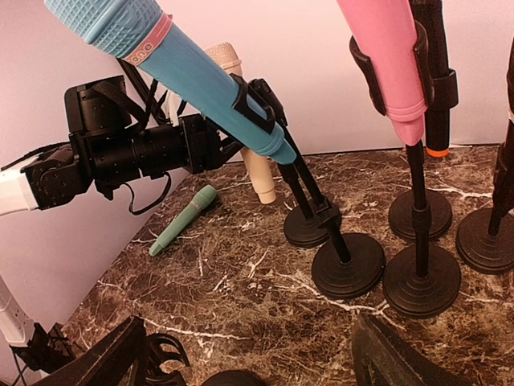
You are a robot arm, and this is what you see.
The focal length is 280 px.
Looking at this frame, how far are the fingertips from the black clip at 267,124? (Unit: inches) 6
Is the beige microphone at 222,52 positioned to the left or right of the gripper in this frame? left
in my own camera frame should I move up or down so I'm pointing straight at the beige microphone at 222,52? up
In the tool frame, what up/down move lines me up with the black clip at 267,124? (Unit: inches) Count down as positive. -2
